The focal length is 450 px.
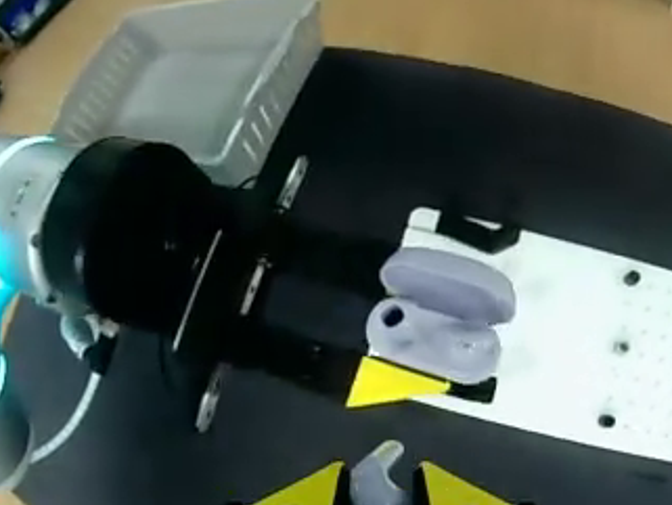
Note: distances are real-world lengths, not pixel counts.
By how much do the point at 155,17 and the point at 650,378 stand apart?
2.391ft

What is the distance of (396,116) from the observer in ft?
1.436

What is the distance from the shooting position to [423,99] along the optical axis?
43.8 centimetres

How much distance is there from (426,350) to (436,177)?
27.5 centimetres

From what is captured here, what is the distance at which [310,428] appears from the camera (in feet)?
1.144

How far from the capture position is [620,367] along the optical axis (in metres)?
0.290

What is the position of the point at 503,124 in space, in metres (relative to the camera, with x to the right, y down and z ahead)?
(0.160, -0.130, 0.403)

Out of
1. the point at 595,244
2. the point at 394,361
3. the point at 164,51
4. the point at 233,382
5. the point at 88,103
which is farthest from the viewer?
the point at 164,51

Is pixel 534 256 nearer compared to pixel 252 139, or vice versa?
pixel 534 256

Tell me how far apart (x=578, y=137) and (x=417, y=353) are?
33.9 cm

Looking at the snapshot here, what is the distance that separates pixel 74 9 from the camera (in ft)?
8.494

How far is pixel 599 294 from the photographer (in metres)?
0.315

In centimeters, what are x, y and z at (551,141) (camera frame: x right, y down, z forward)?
(20.3, -11.3, 38.3)

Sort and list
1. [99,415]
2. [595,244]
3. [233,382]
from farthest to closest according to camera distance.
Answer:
[99,415] → [233,382] → [595,244]

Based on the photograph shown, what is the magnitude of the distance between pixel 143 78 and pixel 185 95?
115 mm

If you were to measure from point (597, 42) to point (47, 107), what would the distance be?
2.718 metres

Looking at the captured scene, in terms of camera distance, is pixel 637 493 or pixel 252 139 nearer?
pixel 637 493

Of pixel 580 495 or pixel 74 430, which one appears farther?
pixel 74 430

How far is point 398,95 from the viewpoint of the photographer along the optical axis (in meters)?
0.448

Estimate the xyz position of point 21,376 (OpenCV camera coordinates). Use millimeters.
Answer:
(-425, 143, 465)

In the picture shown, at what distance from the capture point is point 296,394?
0.362 metres

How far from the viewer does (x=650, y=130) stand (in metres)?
0.360

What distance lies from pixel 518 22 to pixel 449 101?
4.362 ft
